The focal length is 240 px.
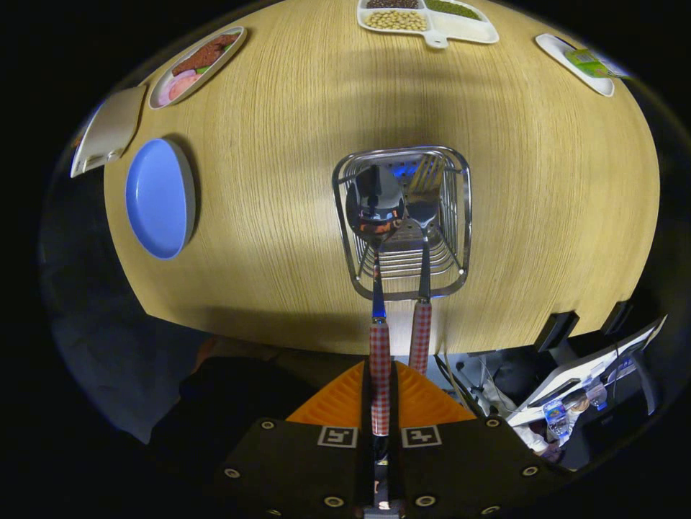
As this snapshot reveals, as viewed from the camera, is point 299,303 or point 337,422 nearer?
point 337,422

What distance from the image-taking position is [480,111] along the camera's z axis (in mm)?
150

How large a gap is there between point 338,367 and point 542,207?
37.2 centimetres

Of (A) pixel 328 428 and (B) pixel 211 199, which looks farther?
(B) pixel 211 199

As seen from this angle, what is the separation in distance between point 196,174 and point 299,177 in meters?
0.156

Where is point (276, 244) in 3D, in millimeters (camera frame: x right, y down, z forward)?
(-81, -20, 268)

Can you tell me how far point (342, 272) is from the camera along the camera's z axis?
10.55 inches

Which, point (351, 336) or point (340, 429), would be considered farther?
point (351, 336)

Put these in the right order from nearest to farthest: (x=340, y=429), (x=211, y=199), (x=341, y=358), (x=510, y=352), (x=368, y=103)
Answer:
(x=340, y=429), (x=368, y=103), (x=211, y=199), (x=341, y=358), (x=510, y=352)

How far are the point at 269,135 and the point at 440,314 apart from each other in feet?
1.016

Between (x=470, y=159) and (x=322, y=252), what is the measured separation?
18.8 centimetres

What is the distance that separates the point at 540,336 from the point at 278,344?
0.428 meters

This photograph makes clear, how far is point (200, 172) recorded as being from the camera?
24.4 cm

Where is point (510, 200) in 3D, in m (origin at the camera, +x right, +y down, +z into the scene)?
(0.159, -0.070, 0.184)

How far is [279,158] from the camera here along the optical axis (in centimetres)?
21.8

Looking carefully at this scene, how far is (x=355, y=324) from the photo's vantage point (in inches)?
12.00

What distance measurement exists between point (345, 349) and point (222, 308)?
21.6 centimetres

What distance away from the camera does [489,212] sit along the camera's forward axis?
0.197m

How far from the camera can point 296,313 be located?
317 mm

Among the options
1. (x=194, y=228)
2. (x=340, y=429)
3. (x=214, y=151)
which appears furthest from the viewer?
(x=194, y=228)

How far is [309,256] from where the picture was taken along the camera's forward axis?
26.6 cm

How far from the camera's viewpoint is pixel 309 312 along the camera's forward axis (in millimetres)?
310

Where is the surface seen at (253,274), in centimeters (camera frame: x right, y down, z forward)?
(-12.3, 2.2, 29.8)
